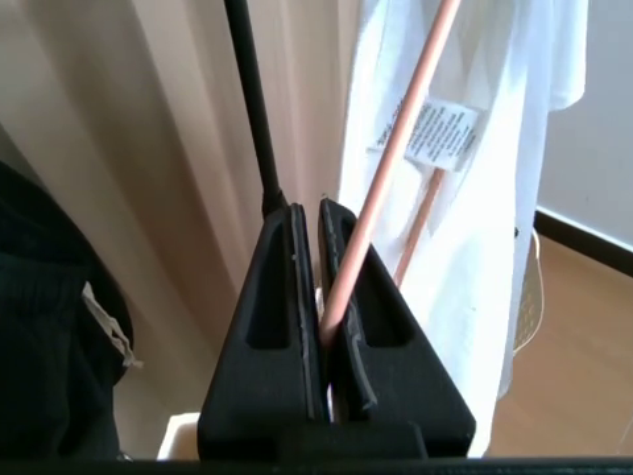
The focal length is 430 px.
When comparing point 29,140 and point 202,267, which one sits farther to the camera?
point 202,267

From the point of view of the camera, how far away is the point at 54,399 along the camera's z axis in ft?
0.86

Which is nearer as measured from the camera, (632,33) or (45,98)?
(45,98)

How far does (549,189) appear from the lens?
1.43 metres

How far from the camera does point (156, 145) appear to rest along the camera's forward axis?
669 millimetres

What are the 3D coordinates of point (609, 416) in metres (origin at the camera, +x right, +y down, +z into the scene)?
(0.745, 0.457, 1.158)

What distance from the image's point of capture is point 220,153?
83.3 cm

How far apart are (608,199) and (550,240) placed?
24.9 centimetres

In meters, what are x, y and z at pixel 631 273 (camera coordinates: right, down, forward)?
(0.972, 0.113, 1.417)

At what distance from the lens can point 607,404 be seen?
1.18 meters

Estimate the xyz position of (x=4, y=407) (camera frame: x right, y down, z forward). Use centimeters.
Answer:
(-18.3, 10.0, 23.4)

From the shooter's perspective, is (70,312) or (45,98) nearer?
(70,312)

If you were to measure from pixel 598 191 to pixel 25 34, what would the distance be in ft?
4.78

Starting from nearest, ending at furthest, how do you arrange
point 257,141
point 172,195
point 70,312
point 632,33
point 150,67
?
point 70,312 → point 257,141 → point 150,67 → point 172,195 → point 632,33

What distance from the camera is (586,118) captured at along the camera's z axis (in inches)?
48.41

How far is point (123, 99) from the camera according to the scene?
60.1cm

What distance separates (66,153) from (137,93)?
0.13 meters

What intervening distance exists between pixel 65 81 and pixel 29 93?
48 mm

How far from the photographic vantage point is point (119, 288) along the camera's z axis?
74.9cm

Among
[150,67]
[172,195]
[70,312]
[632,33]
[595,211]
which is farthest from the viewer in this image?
[595,211]

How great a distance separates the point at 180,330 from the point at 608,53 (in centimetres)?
121.8

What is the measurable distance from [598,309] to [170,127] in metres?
1.35

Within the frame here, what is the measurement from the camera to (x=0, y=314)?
0.27m
